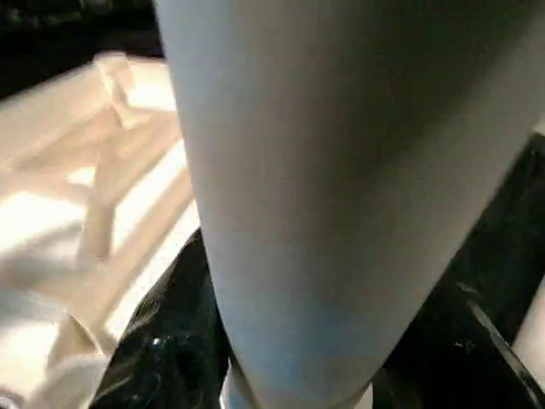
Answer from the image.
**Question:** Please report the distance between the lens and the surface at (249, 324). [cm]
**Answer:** Roughly 6.7 cm.

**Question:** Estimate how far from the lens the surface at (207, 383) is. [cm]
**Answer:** It's 7.0 cm away.

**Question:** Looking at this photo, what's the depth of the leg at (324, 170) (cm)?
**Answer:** Its depth is about 4.2 cm.

